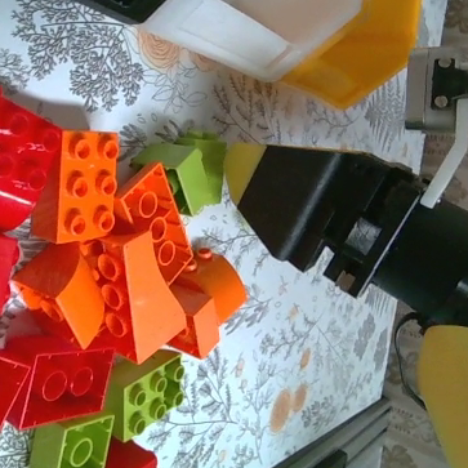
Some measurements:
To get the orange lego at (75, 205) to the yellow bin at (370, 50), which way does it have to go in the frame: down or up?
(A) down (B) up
B
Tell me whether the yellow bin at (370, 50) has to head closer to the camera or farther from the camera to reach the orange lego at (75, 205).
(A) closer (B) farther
A
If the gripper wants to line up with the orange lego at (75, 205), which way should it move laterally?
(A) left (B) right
A
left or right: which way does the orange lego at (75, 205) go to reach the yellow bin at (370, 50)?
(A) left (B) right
B
